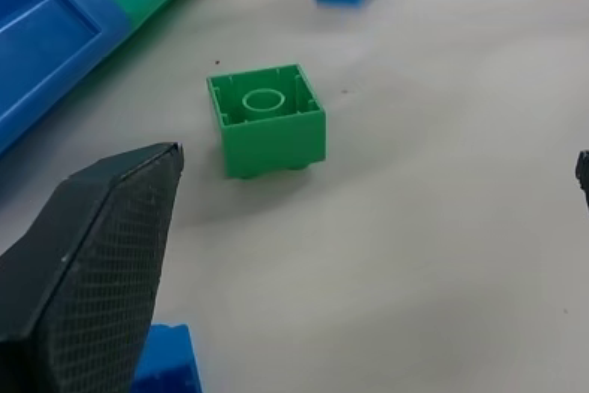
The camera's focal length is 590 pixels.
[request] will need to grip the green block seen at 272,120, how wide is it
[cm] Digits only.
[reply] 3.1
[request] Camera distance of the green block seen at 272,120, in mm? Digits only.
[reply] 178
